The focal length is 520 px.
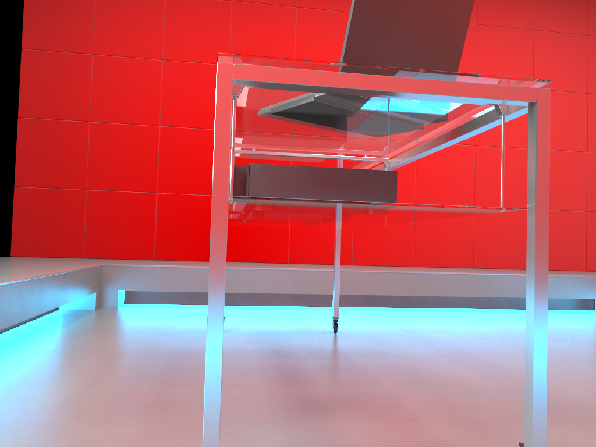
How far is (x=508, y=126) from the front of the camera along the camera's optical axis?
425 cm

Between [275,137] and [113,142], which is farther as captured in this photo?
[113,142]

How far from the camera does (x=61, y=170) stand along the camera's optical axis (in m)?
3.74

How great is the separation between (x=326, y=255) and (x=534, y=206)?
10.4ft

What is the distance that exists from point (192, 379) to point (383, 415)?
58cm

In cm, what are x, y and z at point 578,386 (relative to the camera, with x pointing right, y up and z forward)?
(84, -49, 156)

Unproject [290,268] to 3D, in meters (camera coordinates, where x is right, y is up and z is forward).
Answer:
(-0.05, -0.27, 3.15)

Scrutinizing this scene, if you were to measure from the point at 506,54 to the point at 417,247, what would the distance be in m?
1.77

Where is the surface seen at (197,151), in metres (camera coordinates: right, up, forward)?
(-0.75, 0.54, 3.88)

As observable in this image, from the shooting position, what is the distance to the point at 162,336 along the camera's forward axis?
2152 mm

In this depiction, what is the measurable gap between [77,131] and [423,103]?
3351 mm

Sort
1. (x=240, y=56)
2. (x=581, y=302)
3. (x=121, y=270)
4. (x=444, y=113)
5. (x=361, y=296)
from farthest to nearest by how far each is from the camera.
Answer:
(x=581, y=302)
(x=361, y=296)
(x=121, y=270)
(x=444, y=113)
(x=240, y=56)

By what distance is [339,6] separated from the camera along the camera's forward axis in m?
4.08

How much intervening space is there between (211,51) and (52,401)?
318 cm

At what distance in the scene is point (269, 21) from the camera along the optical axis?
3.99 m

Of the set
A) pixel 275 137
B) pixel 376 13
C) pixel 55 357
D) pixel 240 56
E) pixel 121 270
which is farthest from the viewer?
pixel 121 270

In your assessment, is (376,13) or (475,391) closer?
(376,13)

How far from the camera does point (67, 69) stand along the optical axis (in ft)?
12.4

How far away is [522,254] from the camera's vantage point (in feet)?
13.9

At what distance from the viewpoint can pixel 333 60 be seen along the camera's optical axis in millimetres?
4056

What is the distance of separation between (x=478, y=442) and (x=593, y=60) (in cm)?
433

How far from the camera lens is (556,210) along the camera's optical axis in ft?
14.1

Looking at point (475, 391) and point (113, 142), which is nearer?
point (475, 391)
